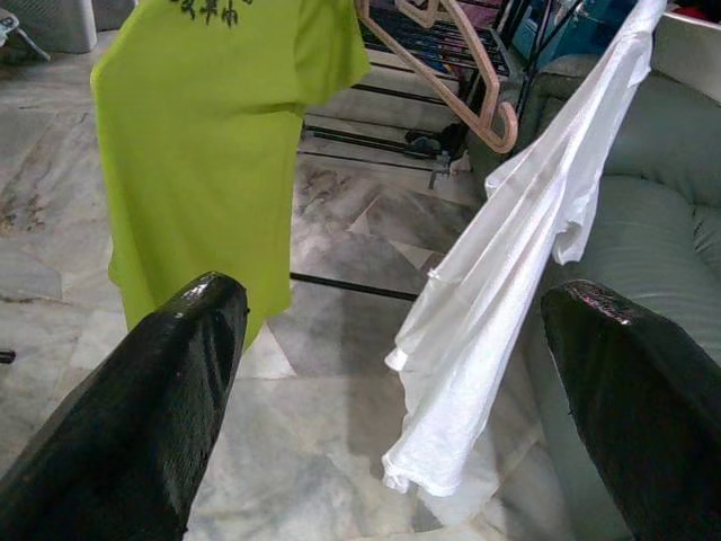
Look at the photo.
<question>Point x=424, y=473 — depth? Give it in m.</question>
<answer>0.606 m.</answer>
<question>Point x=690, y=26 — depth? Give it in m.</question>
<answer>0.918 m.</answer>
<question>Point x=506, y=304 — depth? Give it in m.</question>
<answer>0.493 m.</answer>
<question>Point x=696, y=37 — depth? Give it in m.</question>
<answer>0.907 m.</answer>
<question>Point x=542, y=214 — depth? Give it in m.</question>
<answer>0.451 m.</answer>
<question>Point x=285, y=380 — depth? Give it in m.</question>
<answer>0.887 m.</answer>
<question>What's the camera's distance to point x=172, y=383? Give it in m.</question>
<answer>0.065 m.</answer>
